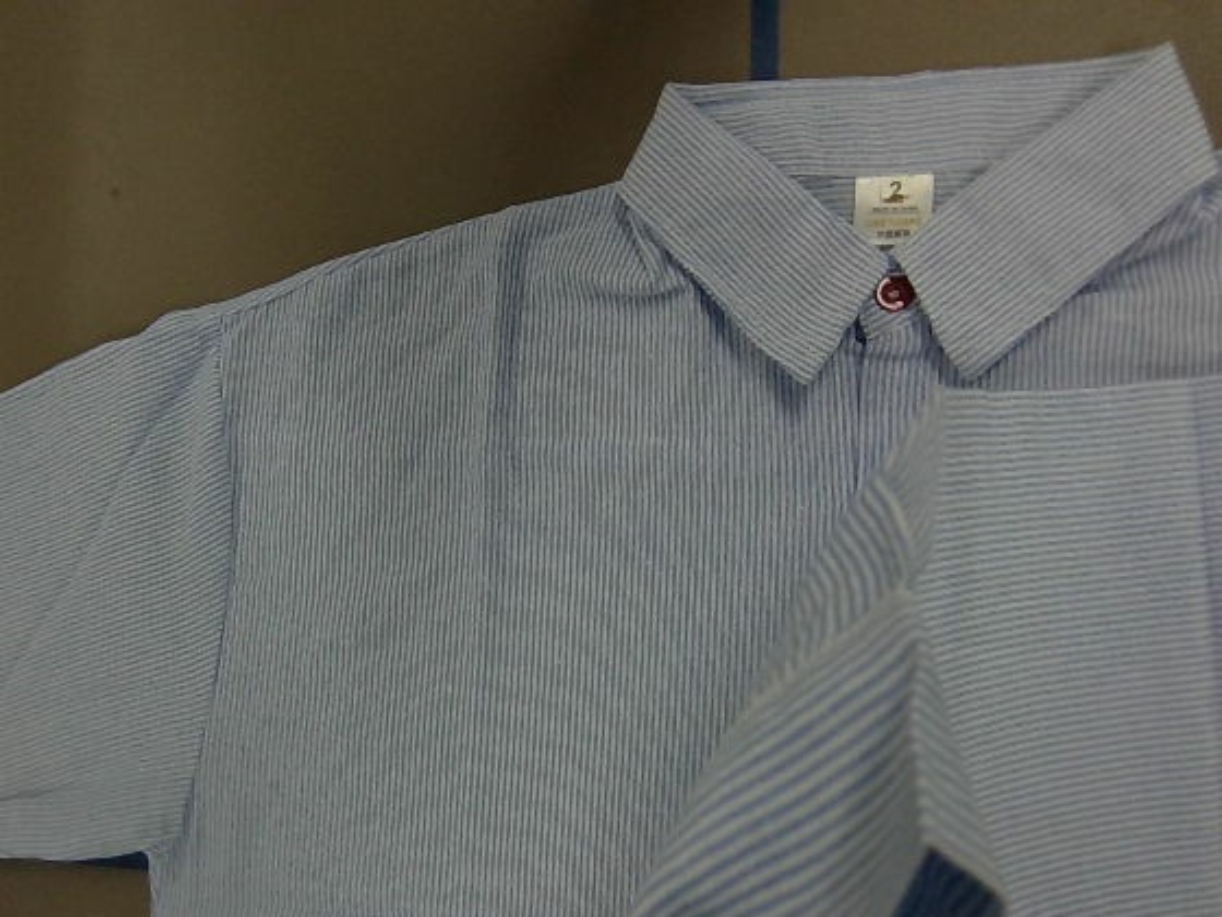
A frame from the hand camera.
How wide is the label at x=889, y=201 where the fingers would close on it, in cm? 2.6 centimetres
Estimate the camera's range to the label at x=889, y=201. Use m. 0.356 metres
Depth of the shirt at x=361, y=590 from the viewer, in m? 0.396 metres
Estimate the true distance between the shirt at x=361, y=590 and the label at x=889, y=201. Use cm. 24.2 centimetres
